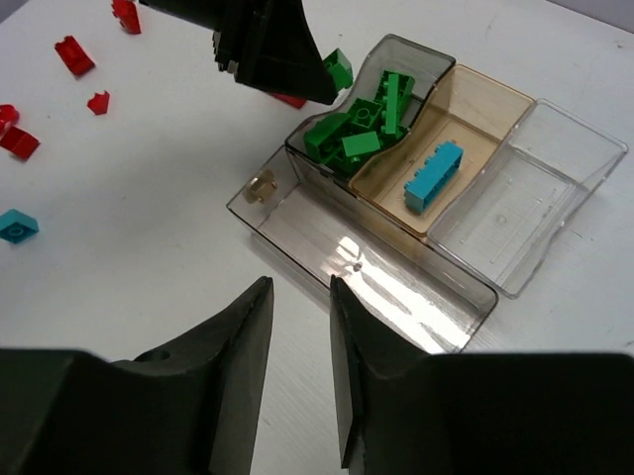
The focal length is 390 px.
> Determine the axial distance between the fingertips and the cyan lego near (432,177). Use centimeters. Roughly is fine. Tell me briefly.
19cm.
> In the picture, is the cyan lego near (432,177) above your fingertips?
Yes.
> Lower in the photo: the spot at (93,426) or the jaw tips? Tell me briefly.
In the photo, the spot at (93,426) appears lower than the jaw tips.
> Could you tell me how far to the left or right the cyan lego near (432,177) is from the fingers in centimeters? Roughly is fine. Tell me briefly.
11cm to the right, approximately.
